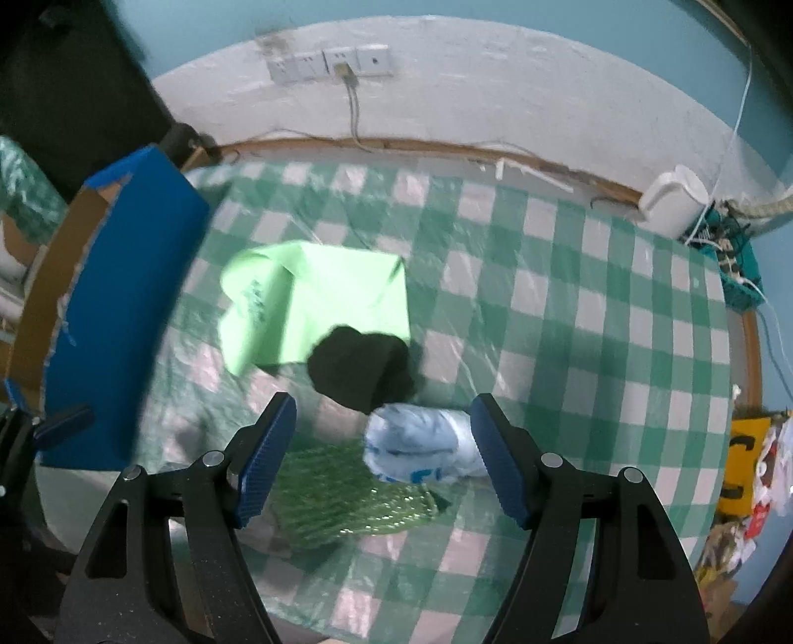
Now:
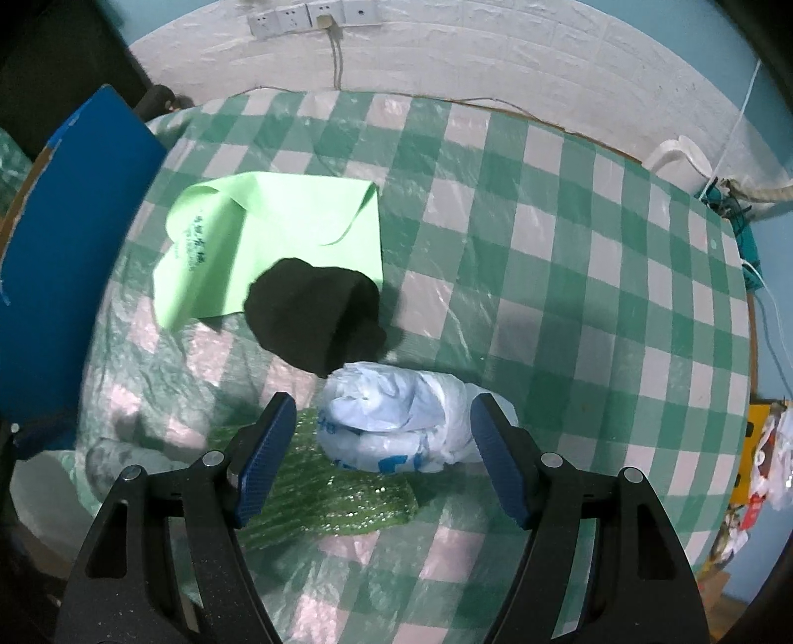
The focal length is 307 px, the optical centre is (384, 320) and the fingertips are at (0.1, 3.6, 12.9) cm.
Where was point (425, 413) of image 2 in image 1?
[444, 439]
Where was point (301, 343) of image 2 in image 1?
[353, 390]
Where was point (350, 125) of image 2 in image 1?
[378, 200]
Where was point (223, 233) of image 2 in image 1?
[277, 296]
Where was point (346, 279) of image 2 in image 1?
[385, 342]
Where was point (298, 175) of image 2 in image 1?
[337, 247]
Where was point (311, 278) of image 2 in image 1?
[360, 342]
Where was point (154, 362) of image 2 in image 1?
[216, 400]
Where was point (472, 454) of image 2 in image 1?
[478, 469]
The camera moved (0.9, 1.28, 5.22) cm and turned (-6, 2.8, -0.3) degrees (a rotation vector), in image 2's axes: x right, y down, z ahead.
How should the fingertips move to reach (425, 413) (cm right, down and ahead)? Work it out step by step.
In image 1: (444, 439)
Lens distortion: too large to triangulate
Depth ≈ 12.0 cm
Right of the camera ≈ 1.7 cm
Down from the camera ≈ 3.8 cm
Offset = (right, down, depth) - fingertips = (1.7, 3.8, 12.0) - (0.1, 3.6, 12.9) = (1.6, 0.2, -0.9) cm
Between the fingers? yes
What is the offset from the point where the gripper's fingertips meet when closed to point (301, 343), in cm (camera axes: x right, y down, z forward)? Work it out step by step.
In image 1: (353, 390)
Lens distortion: small
Without the rotation = (353, 390) rotated by (6, -2.8, 0.3) degrees = (338, 357)
Disparity in x = 338 - 301 = 37 px
Pixels from centre = 338 - 384 = -46 px
Depth = (focal length * move right - pixels from centre * move ahead) / disparity = (307 * 0.9 - (-46) * 5.22) / 37 = (276.3 - (-240.12)) / 37 = 516.42 / 37 = 14.0 cm
Right of the camera = (x - centre x) * depth / focal length = (301 - 384) * 14.0 / 307 = -3.8 cm
Down from the camera = (y - centre y) * depth / focal length = (343 - 320) * 14.0 / 307 = 1.0 cm
Offset = (right, down, depth) - fingertips = (-3.8, 1.0, 14.0) - (0.1, 3.6, 12.9) = (-3.9, -2.6, 1.1) cm
Between the fingers? no
